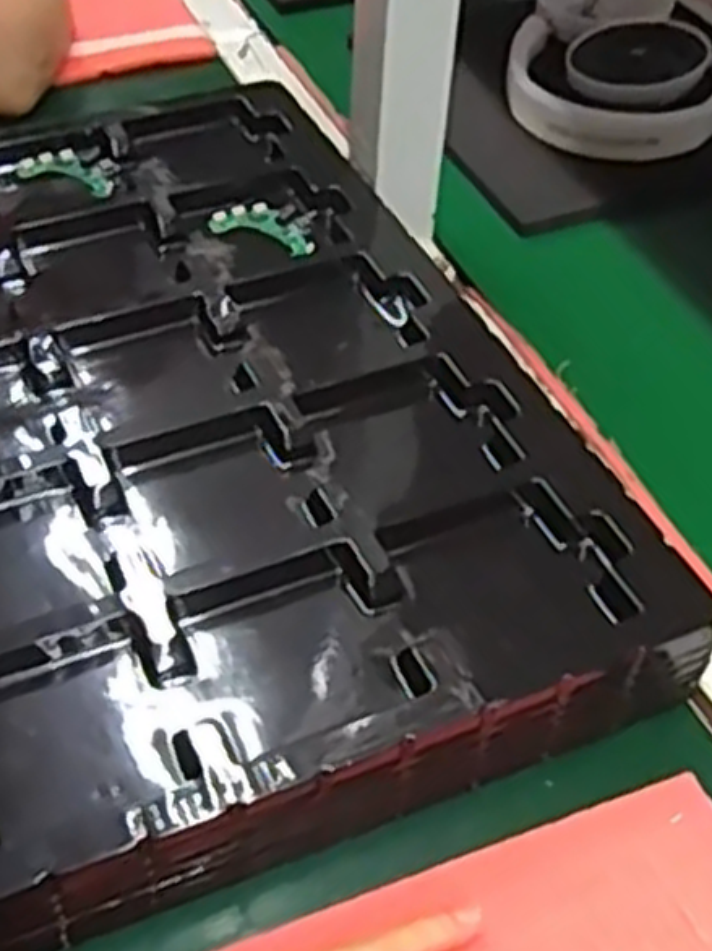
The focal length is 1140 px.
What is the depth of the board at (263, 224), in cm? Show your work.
Edge pixels: (210, 215), (316, 246)
True size ≈ 6.1 cm
Size in the image = √((316 − 210)² + (246 − 215)²) = 110 px
Distance = focal length × true size ÷ size in the image = 1140 × 6.1 ÷ 110 = 63.2 cm
